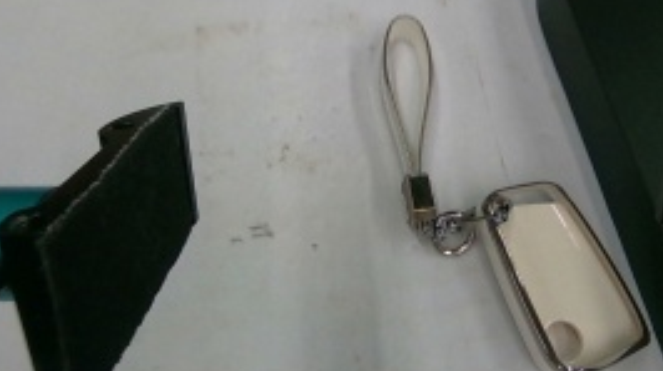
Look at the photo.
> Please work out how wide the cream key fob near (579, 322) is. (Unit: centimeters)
4.1 cm
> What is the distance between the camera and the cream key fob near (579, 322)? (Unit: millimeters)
184 mm
